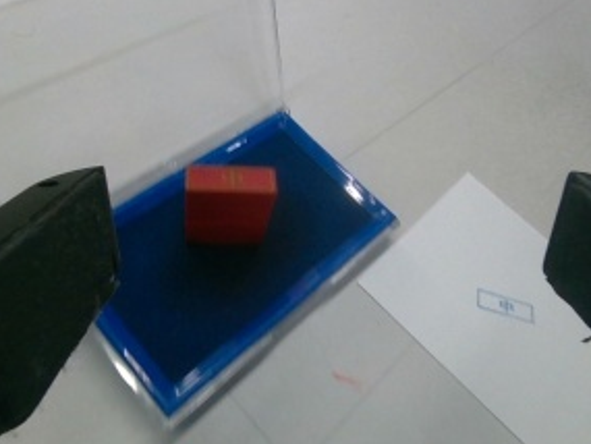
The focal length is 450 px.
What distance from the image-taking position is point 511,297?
225 mm

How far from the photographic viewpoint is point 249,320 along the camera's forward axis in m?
0.180

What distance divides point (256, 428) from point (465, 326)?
0.108m

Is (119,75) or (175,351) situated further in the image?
(119,75)

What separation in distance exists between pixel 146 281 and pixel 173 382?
42 millimetres

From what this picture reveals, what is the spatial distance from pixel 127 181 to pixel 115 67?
0.179 ft

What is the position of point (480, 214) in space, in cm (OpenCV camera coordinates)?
(10.2, -0.4, 24.7)

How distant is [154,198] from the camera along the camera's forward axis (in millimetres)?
198

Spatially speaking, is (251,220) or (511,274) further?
(511,274)

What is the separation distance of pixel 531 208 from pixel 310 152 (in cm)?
13.5

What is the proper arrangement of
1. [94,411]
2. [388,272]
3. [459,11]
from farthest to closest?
[459,11] → [388,272] → [94,411]

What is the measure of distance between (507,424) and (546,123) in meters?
0.203

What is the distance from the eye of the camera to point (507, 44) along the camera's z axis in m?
0.338

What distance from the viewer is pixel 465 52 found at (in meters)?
0.321

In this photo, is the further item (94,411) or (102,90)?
(102,90)

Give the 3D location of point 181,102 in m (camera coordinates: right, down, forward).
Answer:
(-0.055, -0.057, 0.217)

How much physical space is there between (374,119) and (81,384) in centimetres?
20.4

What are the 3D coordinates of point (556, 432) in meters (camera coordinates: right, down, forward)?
(0.115, 0.093, 0.194)

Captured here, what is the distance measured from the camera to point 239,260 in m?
0.192

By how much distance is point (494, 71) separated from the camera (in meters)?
0.317

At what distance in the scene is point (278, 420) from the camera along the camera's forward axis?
0.576ft

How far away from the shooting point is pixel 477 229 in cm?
24.2

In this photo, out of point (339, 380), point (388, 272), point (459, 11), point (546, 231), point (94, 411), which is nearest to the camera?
point (94, 411)
